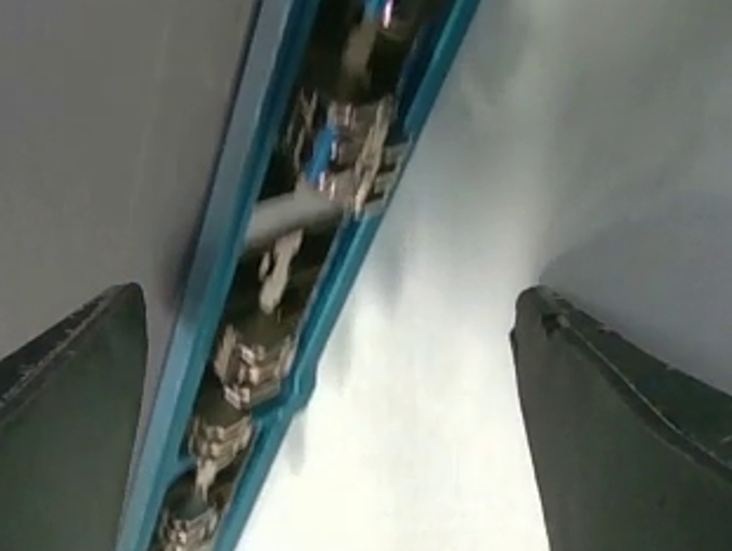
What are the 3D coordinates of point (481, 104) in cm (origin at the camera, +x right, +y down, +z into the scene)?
(1.8, -2.7, 14.6)

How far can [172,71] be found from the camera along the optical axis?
0.130 metres

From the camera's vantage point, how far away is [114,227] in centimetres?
16.3

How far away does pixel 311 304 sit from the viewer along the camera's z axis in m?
0.179

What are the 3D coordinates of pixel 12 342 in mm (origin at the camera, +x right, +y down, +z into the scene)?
(-89, 17, 232)

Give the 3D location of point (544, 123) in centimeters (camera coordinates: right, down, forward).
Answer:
(2.7, -2.3, 13.8)

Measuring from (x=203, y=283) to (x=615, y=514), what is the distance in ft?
0.235

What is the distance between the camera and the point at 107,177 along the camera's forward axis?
0.521 ft

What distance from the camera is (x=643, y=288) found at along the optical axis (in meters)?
0.135

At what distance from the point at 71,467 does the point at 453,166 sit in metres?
0.079

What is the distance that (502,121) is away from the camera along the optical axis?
144mm

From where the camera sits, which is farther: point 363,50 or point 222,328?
point 222,328

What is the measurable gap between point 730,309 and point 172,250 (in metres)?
0.083

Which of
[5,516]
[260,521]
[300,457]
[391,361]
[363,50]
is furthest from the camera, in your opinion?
[260,521]

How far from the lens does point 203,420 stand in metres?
0.177

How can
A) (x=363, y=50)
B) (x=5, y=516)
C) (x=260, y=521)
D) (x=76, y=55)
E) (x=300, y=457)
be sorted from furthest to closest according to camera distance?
(x=260, y=521) > (x=300, y=457) > (x=76, y=55) > (x=363, y=50) > (x=5, y=516)

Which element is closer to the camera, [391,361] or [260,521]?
[391,361]

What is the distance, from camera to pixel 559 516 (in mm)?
126

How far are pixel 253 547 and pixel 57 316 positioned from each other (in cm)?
9.5

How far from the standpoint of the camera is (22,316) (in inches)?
8.59

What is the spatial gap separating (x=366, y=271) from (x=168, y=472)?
5.7 centimetres

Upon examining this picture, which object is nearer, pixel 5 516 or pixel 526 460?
pixel 5 516

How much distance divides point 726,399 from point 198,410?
105 millimetres
